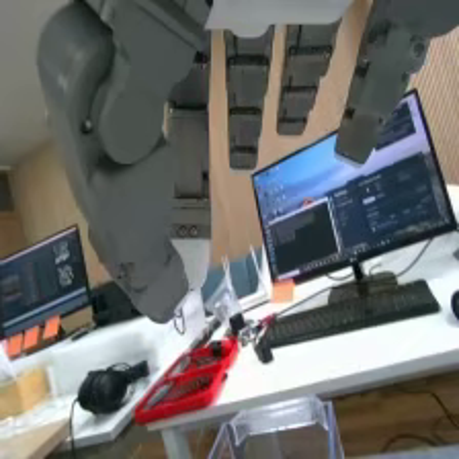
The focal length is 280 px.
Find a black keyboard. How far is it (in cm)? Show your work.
Position in the image: (416, 298)
Edge pixels: (257, 344), (432, 293)
Size in the image = √((432 - 257)² + (344 - 293)²) = 182 px
True size ≈ 42.2 cm
Distance from the camera = focal length × true size / size in the image = 280 × 42.2 / 182 = 64.9 cm
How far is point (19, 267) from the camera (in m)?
1.435
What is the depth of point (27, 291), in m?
1.430
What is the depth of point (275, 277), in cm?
97.3
